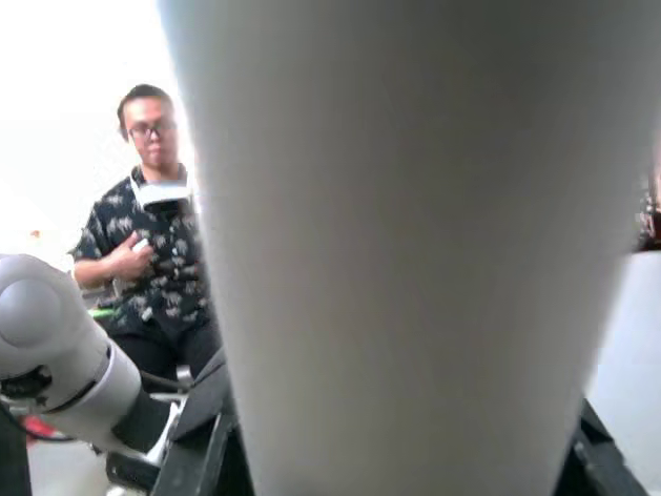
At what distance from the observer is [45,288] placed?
0.814 feet

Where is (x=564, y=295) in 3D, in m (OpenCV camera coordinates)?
(0.028, 0.006, 0.052)

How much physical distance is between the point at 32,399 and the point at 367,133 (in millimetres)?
297

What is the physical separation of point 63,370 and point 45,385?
1.2 centimetres

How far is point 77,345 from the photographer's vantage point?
0.866 ft

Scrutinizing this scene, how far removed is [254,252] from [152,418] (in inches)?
11.86

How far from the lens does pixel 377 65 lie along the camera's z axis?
0.141ft

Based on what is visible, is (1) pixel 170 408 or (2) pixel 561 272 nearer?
(2) pixel 561 272

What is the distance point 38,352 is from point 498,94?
28.5 cm

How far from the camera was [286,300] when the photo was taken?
0.054m

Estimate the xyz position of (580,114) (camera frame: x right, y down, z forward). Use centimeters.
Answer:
(2.6, -1.4, 4.4)

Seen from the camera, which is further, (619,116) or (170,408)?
(170,408)

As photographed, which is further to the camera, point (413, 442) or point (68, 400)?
point (68, 400)

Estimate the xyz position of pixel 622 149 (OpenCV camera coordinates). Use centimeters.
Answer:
(3.2, -1.1, 4.7)

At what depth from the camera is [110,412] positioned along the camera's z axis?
28.2 centimetres

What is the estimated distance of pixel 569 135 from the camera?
0.045 m

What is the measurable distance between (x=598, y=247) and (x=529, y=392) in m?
0.021

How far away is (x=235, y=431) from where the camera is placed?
0.066 meters

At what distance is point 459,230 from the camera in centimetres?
4.7

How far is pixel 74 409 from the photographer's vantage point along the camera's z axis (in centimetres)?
26.8

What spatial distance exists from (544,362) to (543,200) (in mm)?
22
